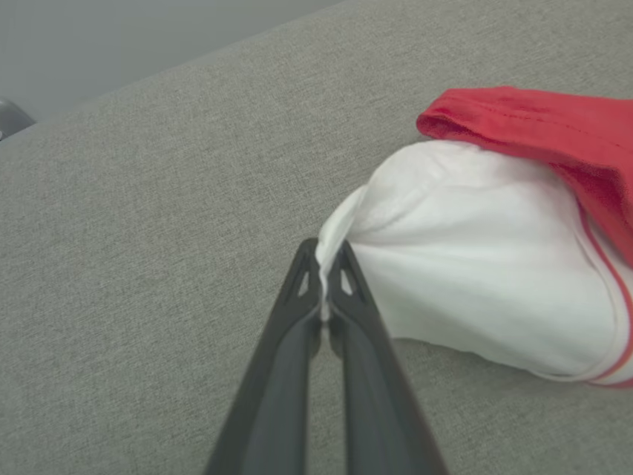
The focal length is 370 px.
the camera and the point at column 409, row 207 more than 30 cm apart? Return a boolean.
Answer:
false
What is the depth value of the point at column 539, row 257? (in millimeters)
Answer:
about 123 mm
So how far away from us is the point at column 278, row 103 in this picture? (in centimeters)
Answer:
about 23.1 cm
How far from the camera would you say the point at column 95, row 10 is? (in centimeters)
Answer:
about 39.3 cm
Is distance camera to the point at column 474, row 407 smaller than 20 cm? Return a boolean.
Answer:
true
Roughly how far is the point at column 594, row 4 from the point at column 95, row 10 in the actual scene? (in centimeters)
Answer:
about 48.3 cm
